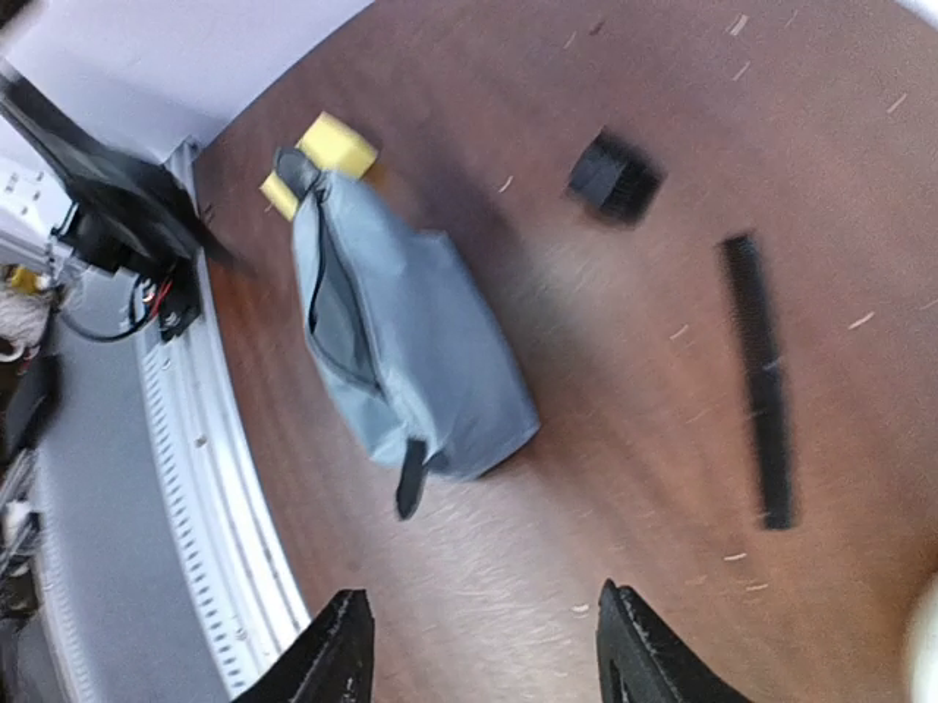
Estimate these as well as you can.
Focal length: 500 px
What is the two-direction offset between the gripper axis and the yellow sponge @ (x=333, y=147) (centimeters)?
You'd move 12.2cm left and 8.8cm up.
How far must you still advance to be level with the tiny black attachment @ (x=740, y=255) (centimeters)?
20.1cm.
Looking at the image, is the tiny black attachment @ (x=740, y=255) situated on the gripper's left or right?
Right, no doubt.
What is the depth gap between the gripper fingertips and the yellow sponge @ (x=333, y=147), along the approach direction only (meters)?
Around 0.355m to go.
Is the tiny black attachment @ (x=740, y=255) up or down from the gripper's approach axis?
Move the gripper up.
